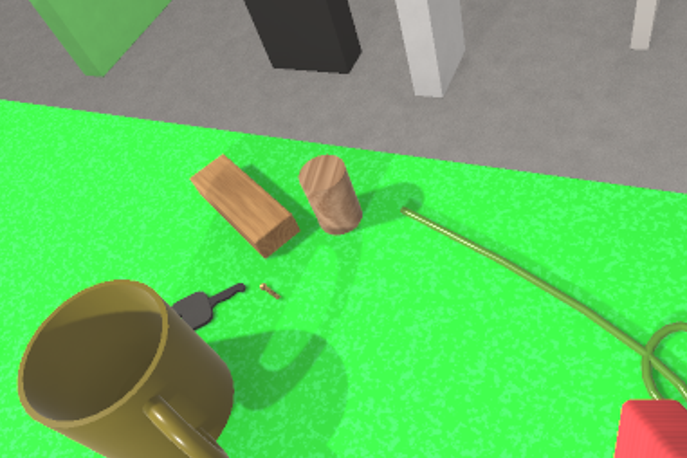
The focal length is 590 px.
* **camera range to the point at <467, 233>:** 37.1 cm
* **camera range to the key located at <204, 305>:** 38.1 cm
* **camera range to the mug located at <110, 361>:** 34.5 cm
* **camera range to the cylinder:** 36.2 cm
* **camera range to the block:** 40.2 cm
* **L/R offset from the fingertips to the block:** Left 5.9 cm
